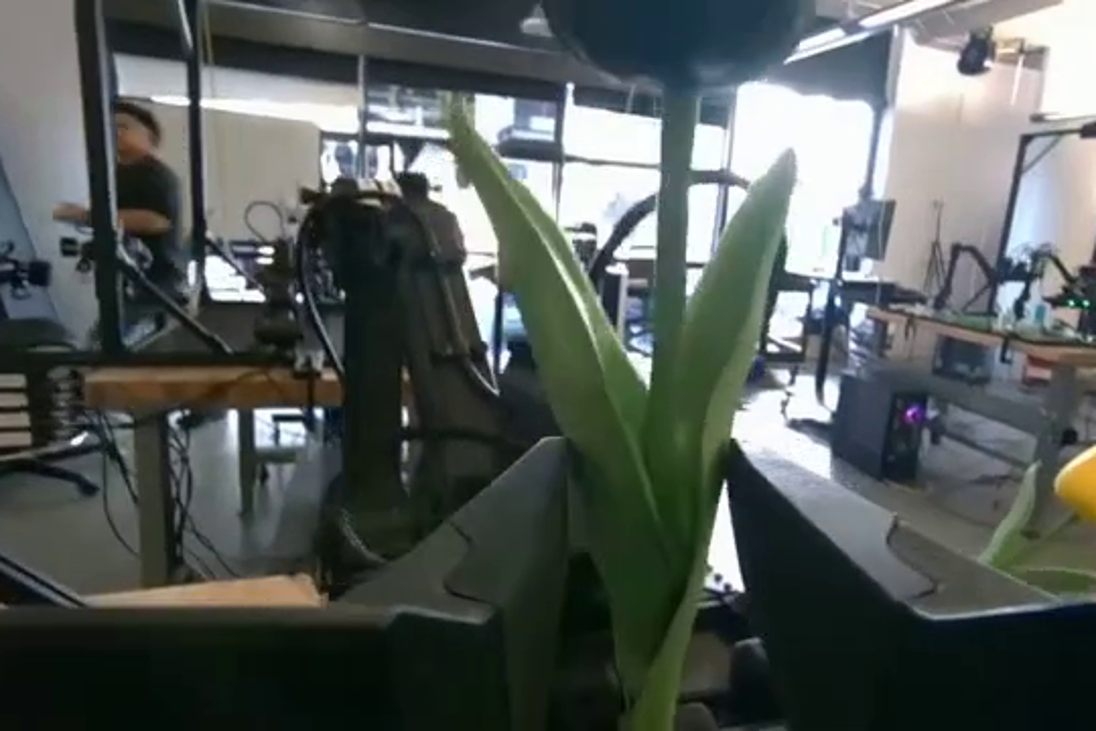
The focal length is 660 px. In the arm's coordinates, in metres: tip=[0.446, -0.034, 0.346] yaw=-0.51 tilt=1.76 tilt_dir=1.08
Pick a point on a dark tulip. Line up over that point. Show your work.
Dark tulip: pixel (670, 37)
Going straight down, the gripper lands at: (665, 471)
Offset right in the picture ~ -0.006 m
Offset up in the picture ~ -0.002 m
Picture right, in the arm's axes = (cos(yaw), sin(yaw)) = (cos(-0.51), sin(-0.51)) = (0.873, -0.488)
Picture up, in the arm's axes = (-sin(yaw), cos(yaw)) = (0.488, 0.873)
Move = offset right * picture right + offset up * picture up = -0.006 * (0.873, -0.488) + (-0.002) * (0.488, 0.873) = (-0.006, 0.001) m
New position = tip + move = (0.446, -0.034) + (-0.006, 0.001) = (0.440, -0.033) m
Length of the move = sqrt((-0.006)**2 + 0.001**2) = 0.006 m
Lined up before moving (within 0.02 m)? 0.006 < 0.02, so yes
